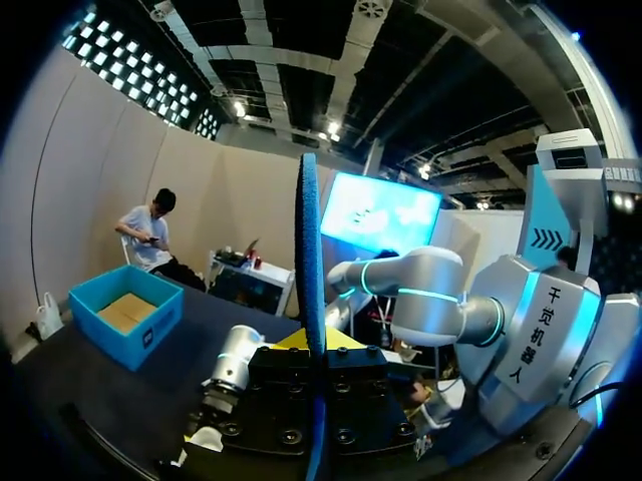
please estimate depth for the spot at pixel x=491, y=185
4.954 m.
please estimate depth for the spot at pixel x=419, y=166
6.216 m.
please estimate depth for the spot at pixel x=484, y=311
0.341 m.
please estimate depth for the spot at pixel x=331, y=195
2.094 m.
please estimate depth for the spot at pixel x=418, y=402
0.923 m.
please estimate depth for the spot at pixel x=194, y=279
1.745 m.
